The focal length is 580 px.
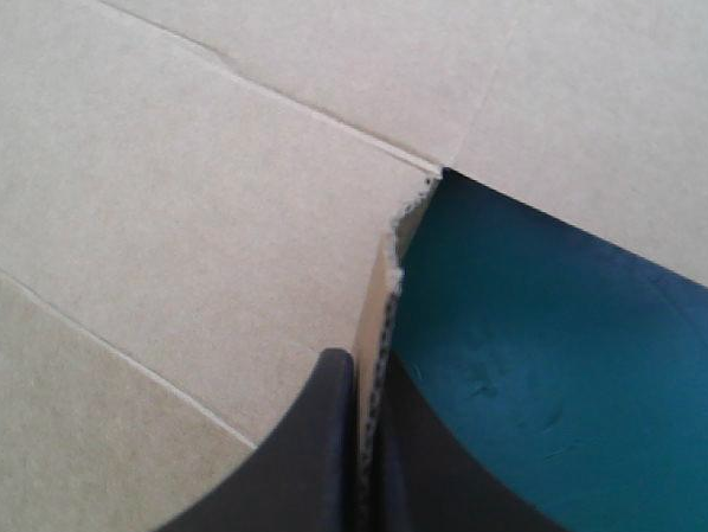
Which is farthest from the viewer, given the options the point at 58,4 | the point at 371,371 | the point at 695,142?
the point at 58,4

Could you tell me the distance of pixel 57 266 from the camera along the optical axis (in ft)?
0.763

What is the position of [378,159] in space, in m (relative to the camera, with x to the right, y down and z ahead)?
(0.008, -0.034, 0.186)

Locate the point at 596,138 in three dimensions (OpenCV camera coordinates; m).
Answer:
(0.069, -0.036, 0.165)

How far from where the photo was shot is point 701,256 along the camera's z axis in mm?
164

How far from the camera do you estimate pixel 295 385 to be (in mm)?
210

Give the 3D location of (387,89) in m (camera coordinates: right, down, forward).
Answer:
(0.011, -0.055, 0.181)

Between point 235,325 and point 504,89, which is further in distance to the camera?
point 235,325

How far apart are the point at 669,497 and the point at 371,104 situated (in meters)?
0.148

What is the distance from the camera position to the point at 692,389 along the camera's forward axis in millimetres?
171

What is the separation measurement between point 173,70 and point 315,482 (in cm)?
17.0

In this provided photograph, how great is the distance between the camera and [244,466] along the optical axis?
0.258ft

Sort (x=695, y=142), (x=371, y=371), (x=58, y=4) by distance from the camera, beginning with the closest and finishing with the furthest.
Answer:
(x=371, y=371) < (x=695, y=142) < (x=58, y=4)

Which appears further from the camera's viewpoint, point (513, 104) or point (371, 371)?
point (513, 104)

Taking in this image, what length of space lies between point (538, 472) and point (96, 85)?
0.665 ft

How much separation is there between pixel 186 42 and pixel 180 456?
0.503ft

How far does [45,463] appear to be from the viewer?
9.89 inches

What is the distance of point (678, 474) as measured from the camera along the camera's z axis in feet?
0.578

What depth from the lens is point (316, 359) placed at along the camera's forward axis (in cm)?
20.6

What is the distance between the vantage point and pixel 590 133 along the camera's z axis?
6.52 inches

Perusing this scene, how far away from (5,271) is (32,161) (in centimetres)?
4.8

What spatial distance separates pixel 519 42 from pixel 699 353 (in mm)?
102

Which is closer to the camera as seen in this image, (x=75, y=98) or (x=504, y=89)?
(x=504, y=89)
